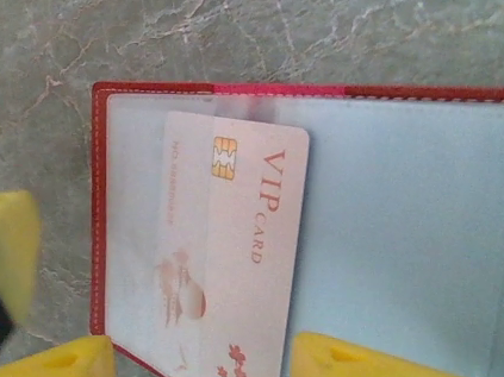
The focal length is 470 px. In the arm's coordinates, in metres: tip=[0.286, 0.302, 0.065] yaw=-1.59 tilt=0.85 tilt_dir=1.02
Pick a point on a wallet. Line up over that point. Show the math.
Wallet: pixel (393, 219)
Spot straight below the gripper: (310, 305)
Offset right in the picture ≈ 0.020 m
Offset up in the picture ≈ 0.025 m
Picture right, in the arm's axes = (cos(yaw), sin(yaw)) = (cos(-1.59), sin(-1.59)) = (-0.019, -1.000)
Picture up, in the arm's axes = (-sin(yaw), cos(yaw)) = (1.000, -0.019)
Move = offset right × picture right + offset up × picture up = 0.020 × (-0.019, -1.000) + 0.025 × (1.000, -0.019) = (0.025, -0.020) m
Goal = tip + move = (0.286, 0.302) + (0.025, -0.020) = (0.311, 0.282) m
Length of the move = √(0.025² + (-0.020)²) = 0.032 m
Lined up before the move (within 0.02 m)? 0.032 ≥ 0.02, so no
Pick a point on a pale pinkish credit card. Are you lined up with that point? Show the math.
Pale pinkish credit card: pixel (232, 171)
Spot straight below the gripper: (310, 305)
Offset right in the picture ≈ -0.027 m
Offset up in the picture ≈ 0.034 m
Picture right, in the arm's axes = (cos(yaw), sin(yaw)) = (cos(-1.59), sin(-1.59)) = (-0.019, -1.000)
Picture up, in the arm's axes = (-sin(yaw), cos(yaw)) = (1.000, -0.019)
Move = offset right × picture right + offset up × picture up = -0.027 × (-0.019, -1.000) + 0.034 × (1.000, -0.019) = (0.035, 0.026) m
Goal = tip + move = (0.286, 0.302) + (0.035, 0.026) = (0.321, 0.328) m
Length of the move = √(0.035² + 0.026²) = 0.044 m
Lined up (within 0.02 m)? 0.044 ≥ 0.02, so no
